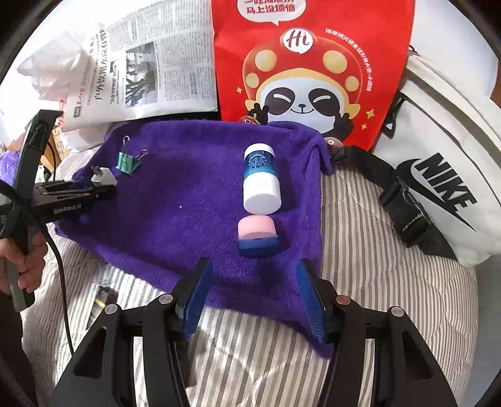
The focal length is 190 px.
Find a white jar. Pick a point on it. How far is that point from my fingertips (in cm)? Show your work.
Where the fingertips would meet: at (255, 266), depth ~ 12.9 cm
White jar: at (261, 185), depth ~ 17.3 cm
Ahead = object depth - fingertip depth = 17.3 - 12.9 = 4.4 cm
Right of the fingertips ~ 0.6 cm
Down from the fingertips ~ -6.1 cm
Distance = sqrt(ahead**2 + right**2 + down**2) = sqrt(4.4**2 + 0.6**2 + (-6.1)**2) = 7.5 cm
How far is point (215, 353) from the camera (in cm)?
12.7
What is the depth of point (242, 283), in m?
0.16
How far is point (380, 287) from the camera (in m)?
0.15
